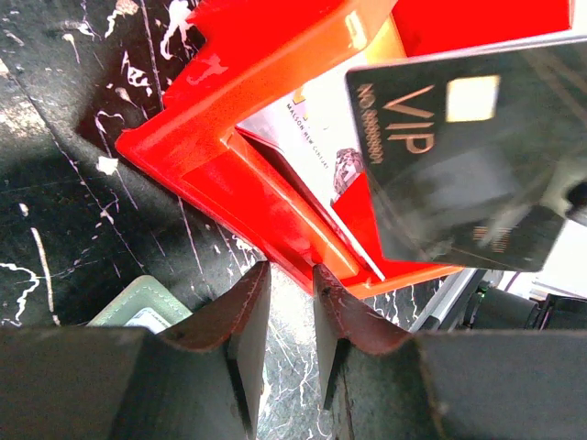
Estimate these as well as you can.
> State the distance between the gripper fingertips and the dark VIP credit card located at (459, 147). I need it in cm. A rough figure will do. Return JSON.
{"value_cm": 8}
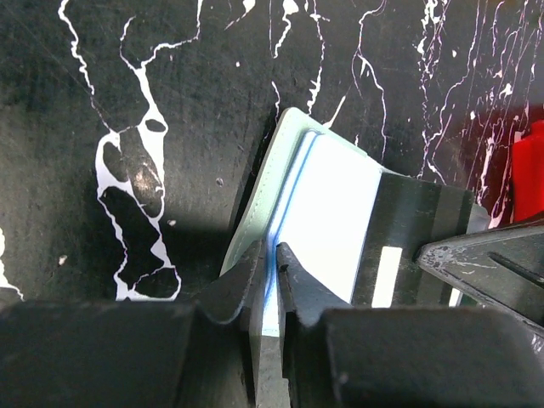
> State the distance between the gripper fingertips and the pale green cover located at (265, 182). I need it in cm. A rough figure will do. Return JSON.
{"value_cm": 3}
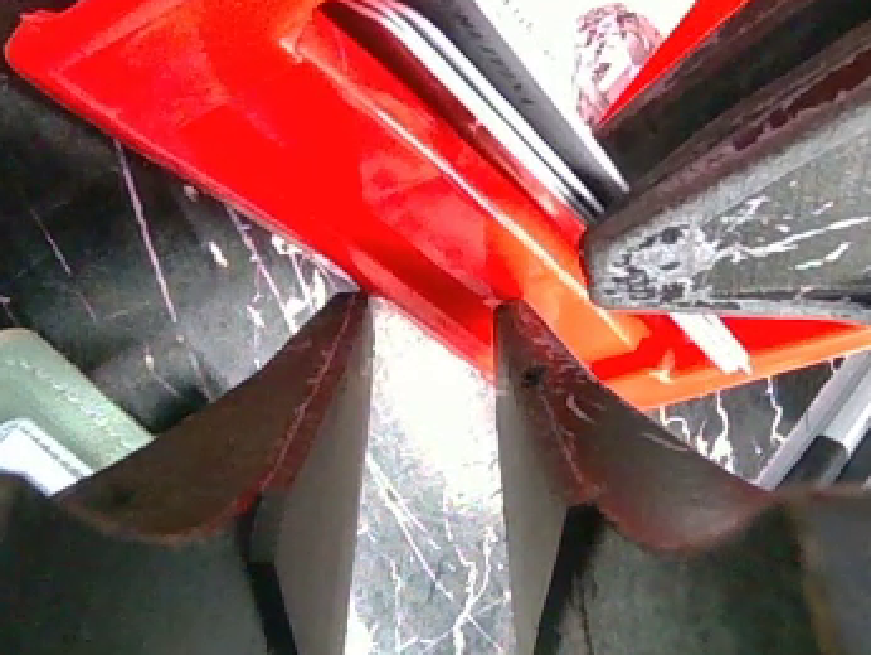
> State the distance between the gripper fingertips and the grey-green card holder located at (13, 419). I need it in cm. A rough figure will do. Return JSON.
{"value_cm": 6}
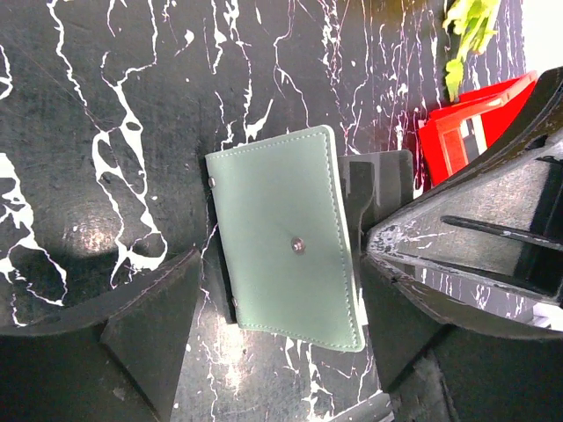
> State the distance between the gripper fingertips and the snap located at (298, 245). I need it in cm. A rough figure will do. Return JSON.
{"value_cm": 2}
